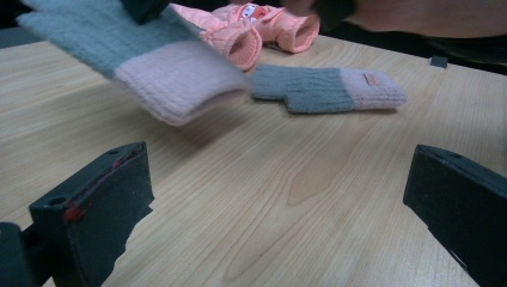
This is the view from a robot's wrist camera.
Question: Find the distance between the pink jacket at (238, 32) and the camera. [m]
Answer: 0.304

